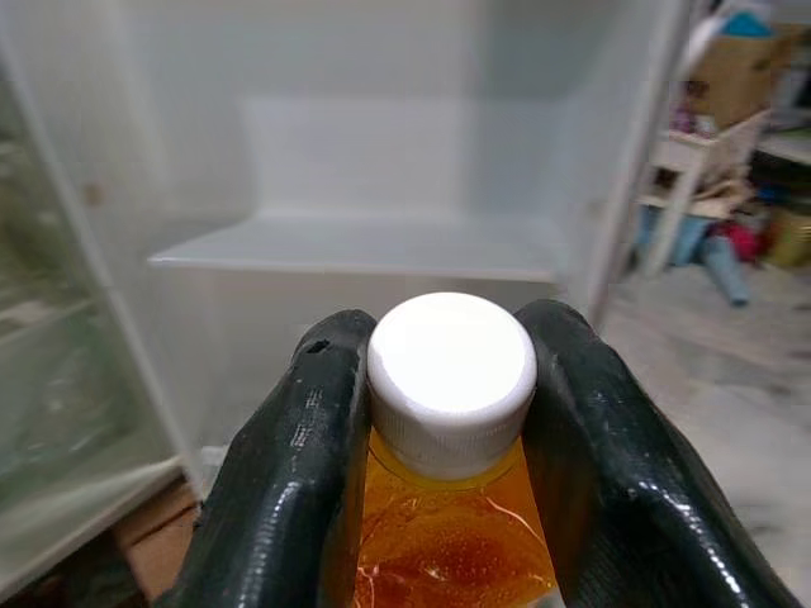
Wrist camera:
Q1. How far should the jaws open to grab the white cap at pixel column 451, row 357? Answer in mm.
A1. 24 mm.

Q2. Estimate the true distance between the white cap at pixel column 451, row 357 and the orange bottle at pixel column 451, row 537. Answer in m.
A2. 0.040 m.

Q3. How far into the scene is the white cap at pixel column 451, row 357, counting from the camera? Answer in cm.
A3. 7.8 cm.

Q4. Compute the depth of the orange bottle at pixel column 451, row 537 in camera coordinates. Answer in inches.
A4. 3.8 in.

